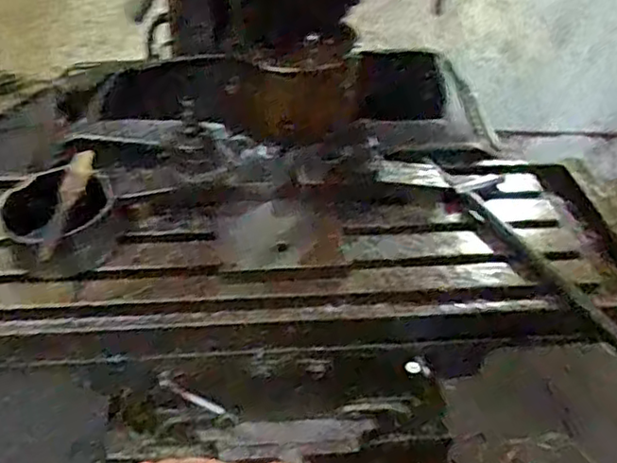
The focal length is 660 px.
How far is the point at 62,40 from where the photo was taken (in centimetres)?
171.9

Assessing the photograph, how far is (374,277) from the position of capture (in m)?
0.670

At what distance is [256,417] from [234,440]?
0.035 metres

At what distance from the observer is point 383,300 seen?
2.167 ft

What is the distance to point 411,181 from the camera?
73.6 centimetres

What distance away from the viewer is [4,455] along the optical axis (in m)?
1.361

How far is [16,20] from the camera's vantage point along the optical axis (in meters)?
1.689

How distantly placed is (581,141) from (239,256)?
183.2 cm

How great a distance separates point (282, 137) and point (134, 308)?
0.230 metres

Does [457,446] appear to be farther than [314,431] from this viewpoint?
Yes

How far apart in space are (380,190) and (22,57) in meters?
1.395

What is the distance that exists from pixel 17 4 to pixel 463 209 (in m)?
1.434

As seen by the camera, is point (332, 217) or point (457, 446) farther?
point (457, 446)

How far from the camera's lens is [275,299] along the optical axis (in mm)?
648

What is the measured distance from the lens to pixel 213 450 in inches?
28.04

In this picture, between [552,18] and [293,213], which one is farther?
[552,18]

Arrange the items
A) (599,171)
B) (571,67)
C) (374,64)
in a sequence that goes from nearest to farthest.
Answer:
1. (374,64)
2. (571,67)
3. (599,171)

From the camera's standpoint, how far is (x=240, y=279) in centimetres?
64.8

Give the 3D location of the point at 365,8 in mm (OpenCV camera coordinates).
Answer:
(149, -595, 1757)

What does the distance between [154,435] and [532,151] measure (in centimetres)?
193.9

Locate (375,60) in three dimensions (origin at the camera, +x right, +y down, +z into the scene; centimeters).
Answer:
(9.4, -24.3, 94.2)

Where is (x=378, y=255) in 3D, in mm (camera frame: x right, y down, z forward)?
(72, 25, 692)

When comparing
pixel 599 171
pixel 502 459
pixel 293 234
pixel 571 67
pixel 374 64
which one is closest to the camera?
pixel 293 234
